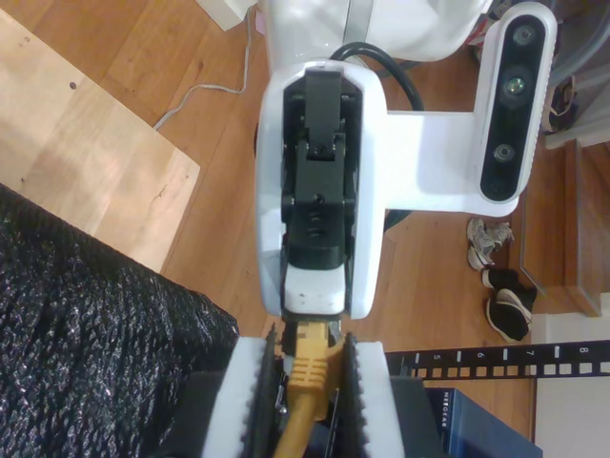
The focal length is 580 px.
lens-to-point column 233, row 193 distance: 1.9 m.
